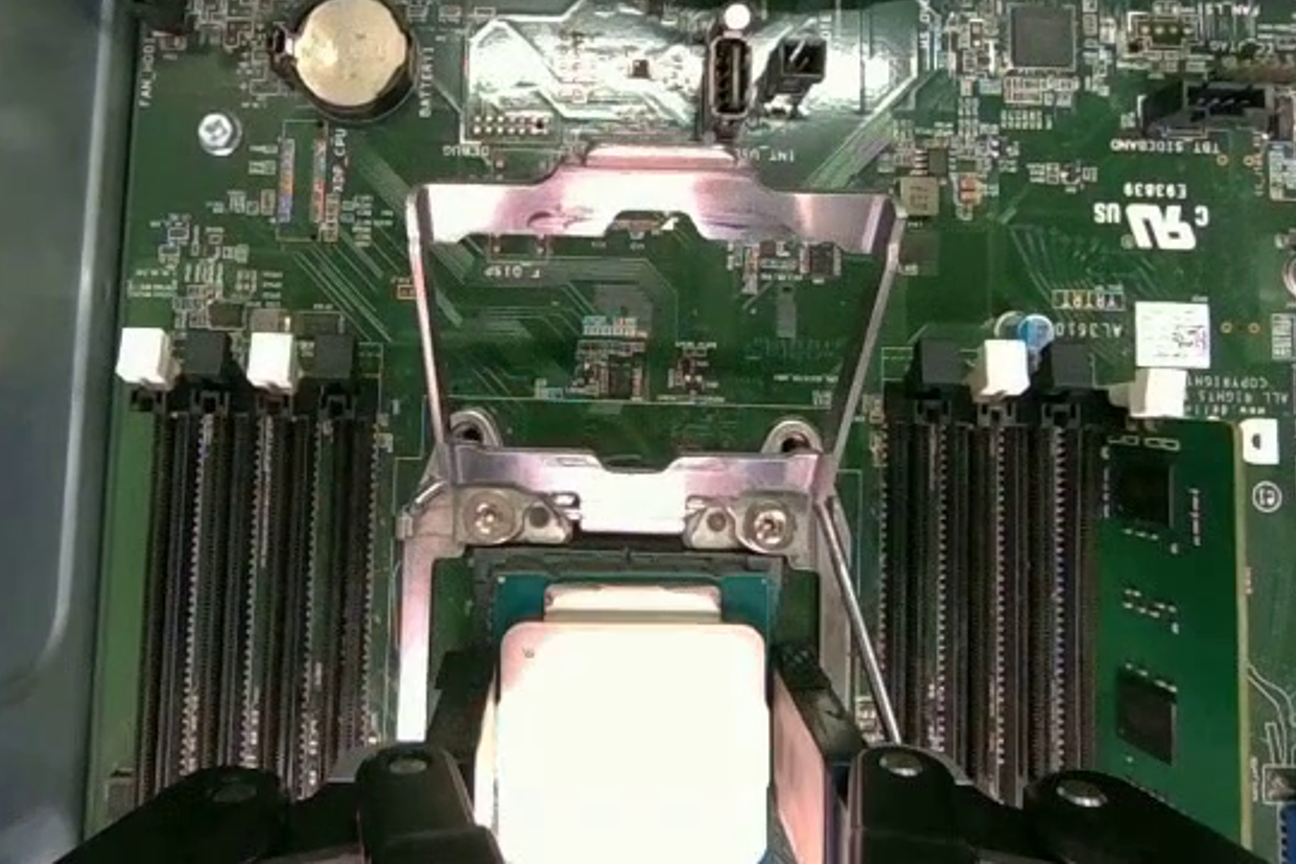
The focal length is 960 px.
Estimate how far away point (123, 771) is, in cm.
15.8
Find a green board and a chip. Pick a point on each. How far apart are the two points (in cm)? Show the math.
Green board: at (648, 343), depth ≈ 16.5 cm
Chip: at (1043, 32), depth ≈ 16.9 cm
Offset in the image plane ≈ 9.0 cm
Depth offset = 16.9 - 16.5 = 0.4 cm
Distance = sqrt(offset in the image plane^2 + depth offset^2) = sqrt(9.0^2 + 0.4^2) = 9.0 cm
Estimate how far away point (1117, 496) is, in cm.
15.1
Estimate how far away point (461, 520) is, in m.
0.16
